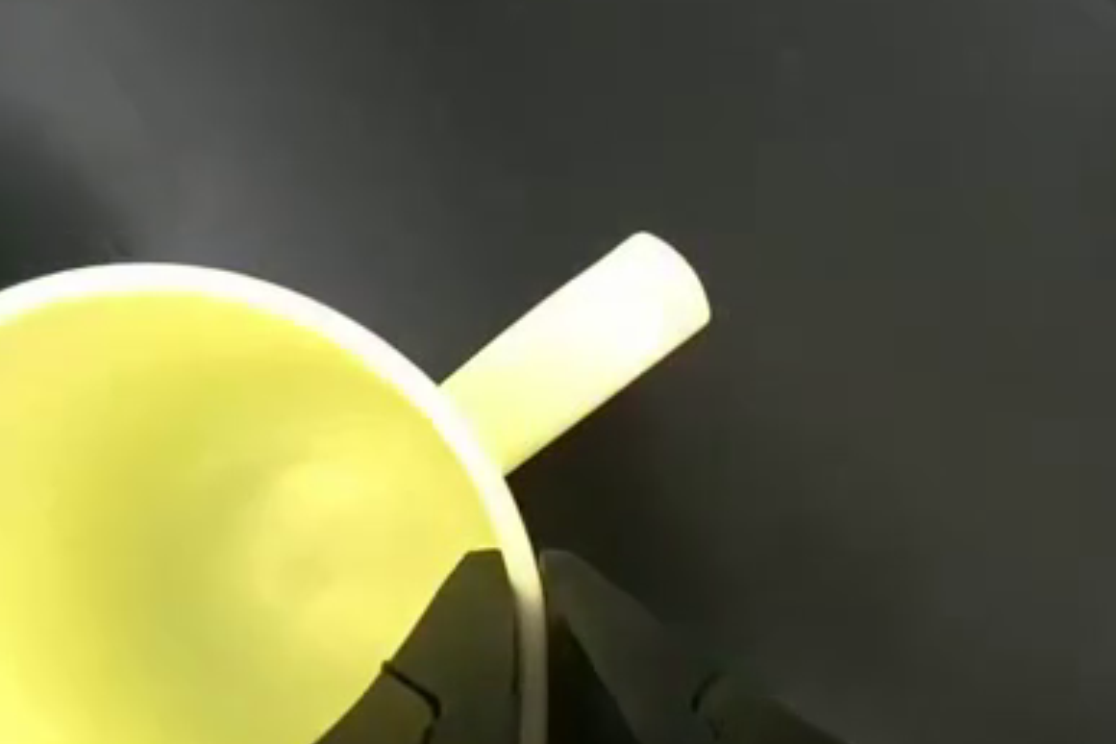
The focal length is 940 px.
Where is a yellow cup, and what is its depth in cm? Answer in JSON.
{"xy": [148, 497], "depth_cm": 14.2}
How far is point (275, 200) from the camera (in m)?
0.21
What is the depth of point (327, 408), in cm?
14.0
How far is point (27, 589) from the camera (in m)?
0.13
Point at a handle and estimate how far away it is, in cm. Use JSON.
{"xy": [621, 315], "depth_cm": 12.9}
